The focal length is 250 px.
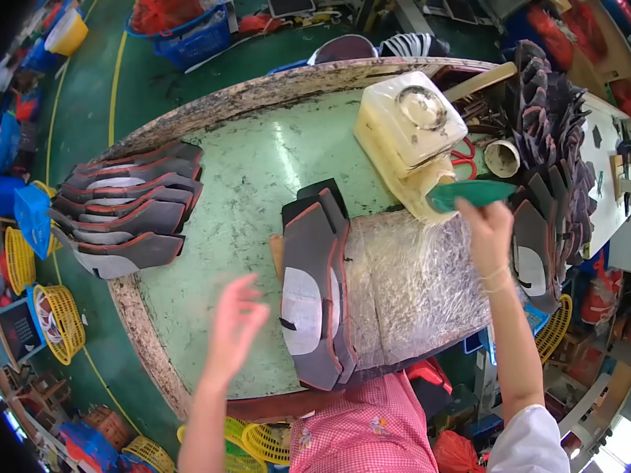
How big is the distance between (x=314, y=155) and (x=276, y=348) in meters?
0.34

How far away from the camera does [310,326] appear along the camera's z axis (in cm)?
33.4

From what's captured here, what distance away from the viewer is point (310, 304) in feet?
1.10

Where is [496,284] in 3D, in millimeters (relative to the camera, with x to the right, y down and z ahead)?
(228, 62, 245)

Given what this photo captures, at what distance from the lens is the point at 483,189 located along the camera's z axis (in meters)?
0.25

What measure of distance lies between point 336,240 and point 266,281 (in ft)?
0.45

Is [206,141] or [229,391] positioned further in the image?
[229,391]

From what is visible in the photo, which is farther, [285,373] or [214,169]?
[285,373]

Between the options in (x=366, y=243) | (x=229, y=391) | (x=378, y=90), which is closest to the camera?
(x=378, y=90)

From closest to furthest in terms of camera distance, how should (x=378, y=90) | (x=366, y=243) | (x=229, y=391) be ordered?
(x=378, y=90) → (x=366, y=243) → (x=229, y=391)

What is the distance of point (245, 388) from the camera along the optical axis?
1.363ft

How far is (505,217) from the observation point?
23.9cm

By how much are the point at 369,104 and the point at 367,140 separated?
0.07 metres

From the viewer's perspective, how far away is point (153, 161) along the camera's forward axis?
343mm

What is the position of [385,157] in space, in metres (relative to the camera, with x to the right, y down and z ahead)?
(0.098, -0.111, 0.324)

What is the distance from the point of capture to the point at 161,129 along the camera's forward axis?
0.994ft

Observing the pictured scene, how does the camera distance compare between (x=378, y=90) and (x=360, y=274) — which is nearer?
(x=378, y=90)

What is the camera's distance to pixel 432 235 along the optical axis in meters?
0.37

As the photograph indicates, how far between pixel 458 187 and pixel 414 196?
0.07 m

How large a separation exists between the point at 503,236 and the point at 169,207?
47.4 cm

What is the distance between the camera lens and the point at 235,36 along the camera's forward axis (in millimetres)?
932

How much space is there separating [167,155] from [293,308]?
0.33 meters

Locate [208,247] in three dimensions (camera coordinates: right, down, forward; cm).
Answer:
(-18.1, 2.0, 38.7)
